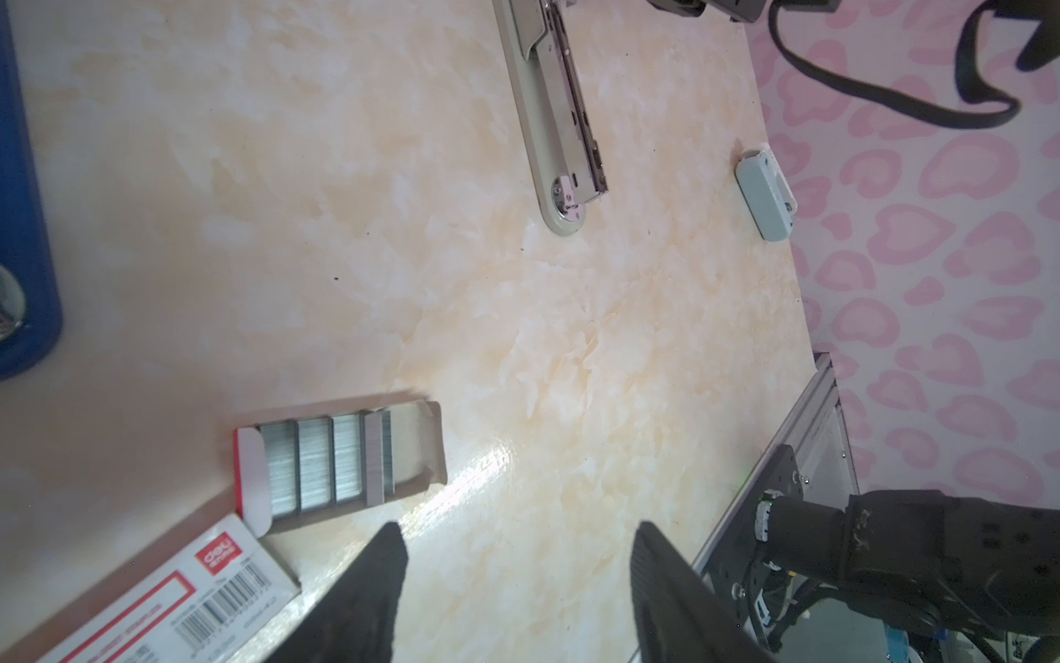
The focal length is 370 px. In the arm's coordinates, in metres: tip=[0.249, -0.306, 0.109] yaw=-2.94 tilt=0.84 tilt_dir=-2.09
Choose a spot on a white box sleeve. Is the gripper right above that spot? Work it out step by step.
White box sleeve: at (189, 597)
Going straight down, the gripper lands at: (388, 473)
Offset right in the picture ≈ -0.067 m
Offset up in the picture ≈ -0.028 m
Picture right, in the arm's axes = (cos(yaw), sin(yaw)) = (cos(-2.94), sin(-2.94)) = (-0.980, -0.200)
Picture up, in the arm's axes = (-sin(yaw), cos(yaw)) = (0.200, -0.980)
Move = offset right × picture right + offset up × picture up = -0.067 × (-0.980, -0.200) + (-0.028) × (0.200, -0.980) = (0.060, 0.041) m
New position = tip + move = (0.249, -0.306) + (0.060, 0.041) = (0.309, -0.265) m
Distance to move = √(0.060² + 0.041²) = 0.073 m
Lined up (within 0.02 m)? 0.073 ≥ 0.02, so no
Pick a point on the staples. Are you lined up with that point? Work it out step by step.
Staples: at (315, 464)
Going straight down, the gripper lands at: (388, 473)
Offset right in the picture ≈ -0.030 m
Offset up in the picture ≈ 0.007 m
Picture right, in the arm's axes = (cos(yaw), sin(yaw)) = (cos(-2.94), sin(-2.94)) = (-0.980, -0.200)
Picture up, in the arm's axes = (-sin(yaw), cos(yaw)) = (0.200, -0.980)
Move = offset right × picture right + offset up × picture up = -0.030 × (-0.980, -0.200) + 0.007 × (0.200, -0.980) = (0.031, -0.001) m
New position = tip + move = (0.249, -0.306) + (0.031, -0.001) = (0.280, -0.307) m
Distance to move = √(0.031² + (-0.001)²) = 0.031 m
Lined up (within 0.02 m)? 0.031 ≥ 0.02, so no
